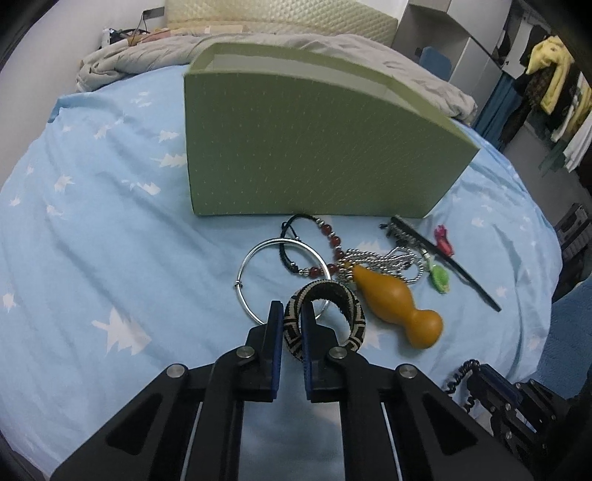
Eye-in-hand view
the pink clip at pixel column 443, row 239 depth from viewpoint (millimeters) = 198
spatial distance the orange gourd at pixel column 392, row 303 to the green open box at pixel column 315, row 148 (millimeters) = 112
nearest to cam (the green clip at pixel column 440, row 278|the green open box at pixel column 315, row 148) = green open box
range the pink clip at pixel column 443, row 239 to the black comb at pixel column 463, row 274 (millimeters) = 43
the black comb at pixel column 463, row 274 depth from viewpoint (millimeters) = 184
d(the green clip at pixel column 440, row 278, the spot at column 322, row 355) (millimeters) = 154
